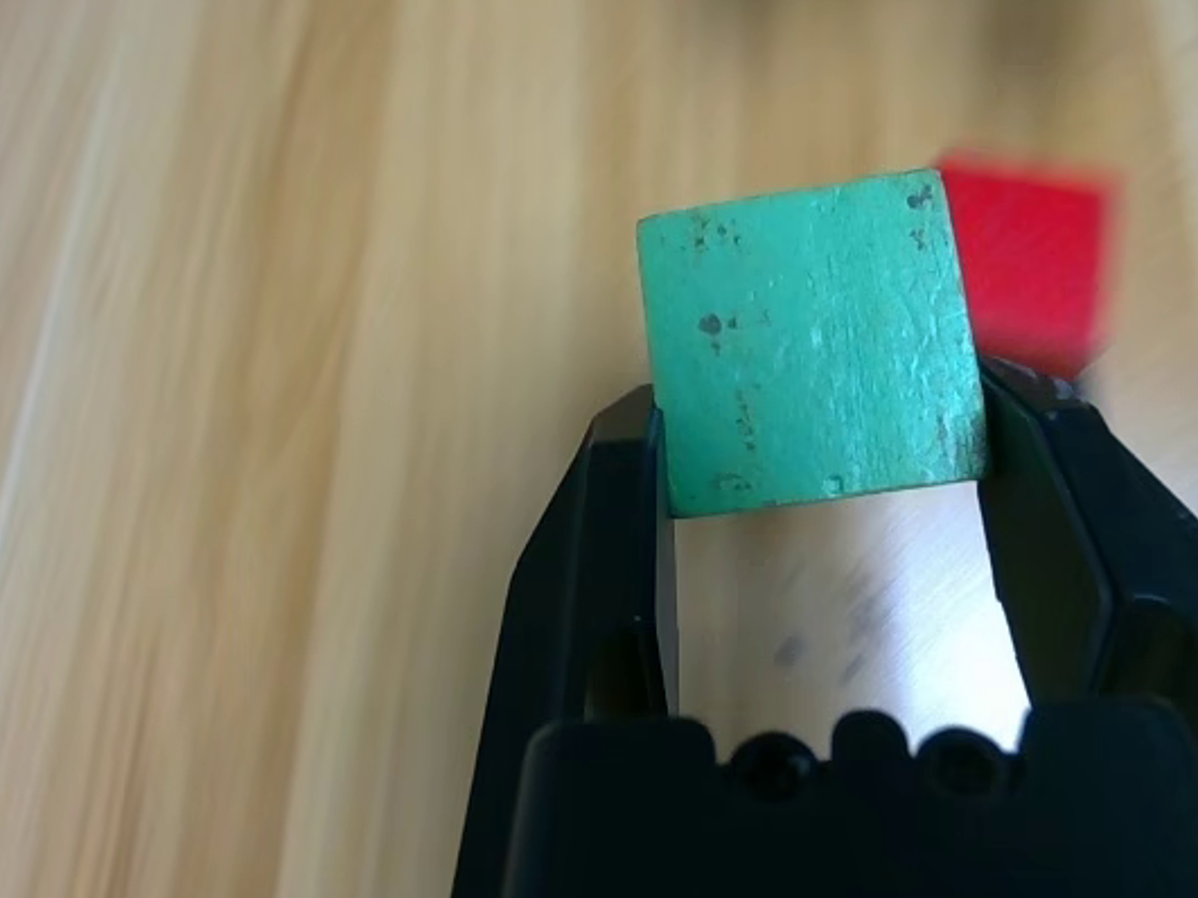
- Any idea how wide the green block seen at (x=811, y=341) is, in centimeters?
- Around 4.2 cm, I'd say.
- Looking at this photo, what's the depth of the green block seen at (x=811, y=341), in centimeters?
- Maybe 11.8 cm.
